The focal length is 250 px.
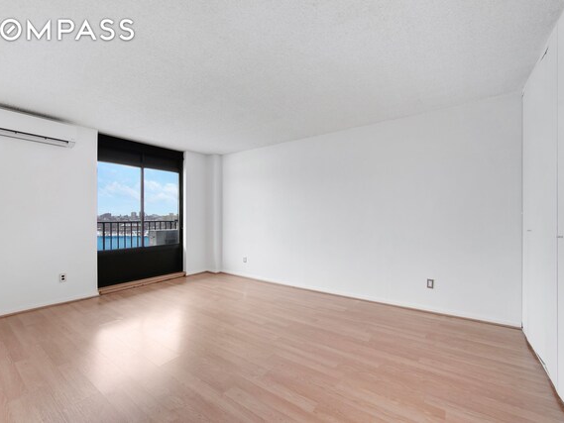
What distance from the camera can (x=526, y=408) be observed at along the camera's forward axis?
1.65 m

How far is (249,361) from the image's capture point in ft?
6.96

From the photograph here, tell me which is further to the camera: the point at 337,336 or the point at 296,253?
the point at 296,253

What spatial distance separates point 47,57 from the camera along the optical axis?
200cm

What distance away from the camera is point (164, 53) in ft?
6.56

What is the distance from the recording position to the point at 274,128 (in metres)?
3.83

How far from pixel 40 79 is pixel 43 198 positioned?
5.69ft

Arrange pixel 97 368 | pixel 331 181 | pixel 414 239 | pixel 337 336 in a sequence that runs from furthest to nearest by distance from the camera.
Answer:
pixel 331 181
pixel 414 239
pixel 337 336
pixel 97 368

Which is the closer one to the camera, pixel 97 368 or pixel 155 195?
pixel 97 368

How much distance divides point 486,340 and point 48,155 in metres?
5.66

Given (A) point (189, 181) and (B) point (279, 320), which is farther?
(A) point (189, 181)

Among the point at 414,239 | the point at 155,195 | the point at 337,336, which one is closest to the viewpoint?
the point at 337,336

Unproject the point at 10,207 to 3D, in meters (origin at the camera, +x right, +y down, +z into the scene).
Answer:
(-3.41, -0.05, 3.04)

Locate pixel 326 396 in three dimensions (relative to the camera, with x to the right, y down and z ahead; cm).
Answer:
(30, 126, 172)

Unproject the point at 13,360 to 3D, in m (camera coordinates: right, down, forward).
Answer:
(-2.30, 1.27, 2.08)

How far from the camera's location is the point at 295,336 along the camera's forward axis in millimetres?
2600

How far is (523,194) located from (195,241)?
515 centimetres

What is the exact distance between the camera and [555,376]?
5.86 feet

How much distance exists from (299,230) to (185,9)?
3387 mm

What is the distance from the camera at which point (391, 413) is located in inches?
62.3

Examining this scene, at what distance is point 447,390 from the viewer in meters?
1.80

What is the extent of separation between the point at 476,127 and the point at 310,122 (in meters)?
1.96

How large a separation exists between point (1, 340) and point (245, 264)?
343 cm
